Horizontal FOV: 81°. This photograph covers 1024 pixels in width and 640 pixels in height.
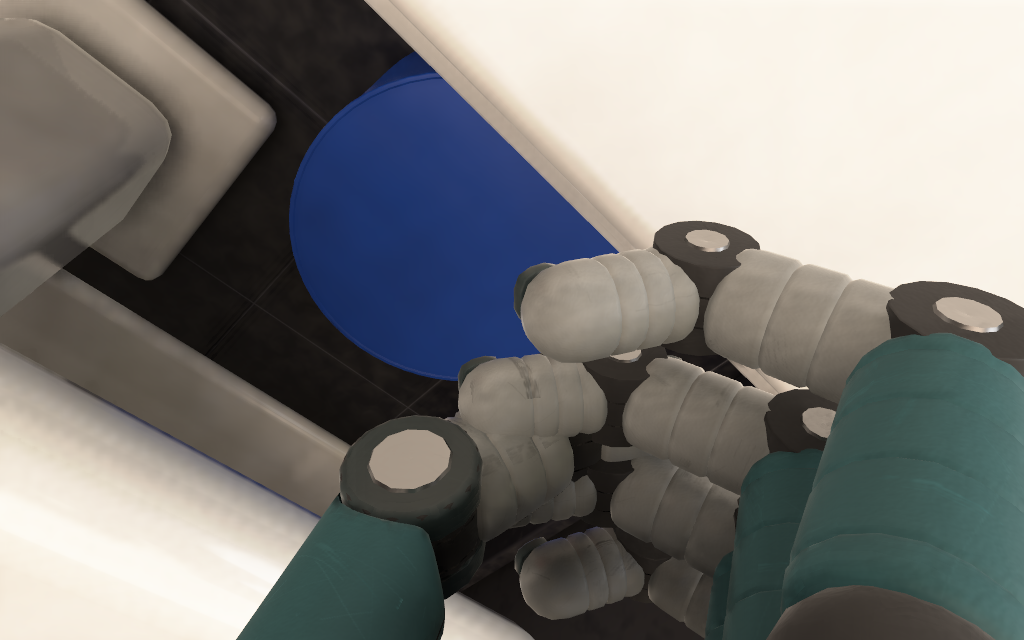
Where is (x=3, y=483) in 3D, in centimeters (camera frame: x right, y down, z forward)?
(-19.5, 6.3, 23.0)

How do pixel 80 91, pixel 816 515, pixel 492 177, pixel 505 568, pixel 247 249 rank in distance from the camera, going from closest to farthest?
pixel 816 515, pixel 492 177, pixel 80 91, pixel 247 249, pixel 505 568

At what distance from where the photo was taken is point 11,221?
2.062 ft

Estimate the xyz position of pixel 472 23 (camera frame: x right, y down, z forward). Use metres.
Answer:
(-0.009, -0.066, 0.134)

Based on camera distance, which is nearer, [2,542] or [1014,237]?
[1014,237]

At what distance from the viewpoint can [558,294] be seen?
0.277 feet

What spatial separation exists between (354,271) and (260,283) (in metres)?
0.47

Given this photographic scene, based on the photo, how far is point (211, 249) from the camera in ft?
3.75

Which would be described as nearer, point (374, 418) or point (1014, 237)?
point (1014, 237)

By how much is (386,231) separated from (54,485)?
22.23 inches

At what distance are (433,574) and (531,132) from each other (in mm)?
107

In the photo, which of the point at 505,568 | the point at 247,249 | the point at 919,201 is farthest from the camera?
the point at 505,568

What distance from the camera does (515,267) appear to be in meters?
0.80

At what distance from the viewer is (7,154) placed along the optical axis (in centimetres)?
65.9

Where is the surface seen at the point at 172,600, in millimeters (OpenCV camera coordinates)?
(-146, 121, 259)

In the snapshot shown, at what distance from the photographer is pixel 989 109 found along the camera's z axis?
0.476 ft

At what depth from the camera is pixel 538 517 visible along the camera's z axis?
0.12m

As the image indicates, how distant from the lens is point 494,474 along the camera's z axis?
9.9cm

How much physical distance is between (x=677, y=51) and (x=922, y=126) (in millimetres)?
65

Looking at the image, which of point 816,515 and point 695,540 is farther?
point 695,540

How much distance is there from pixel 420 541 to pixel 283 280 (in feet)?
3.88

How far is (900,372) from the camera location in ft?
0.22

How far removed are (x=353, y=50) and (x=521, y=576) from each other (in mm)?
982
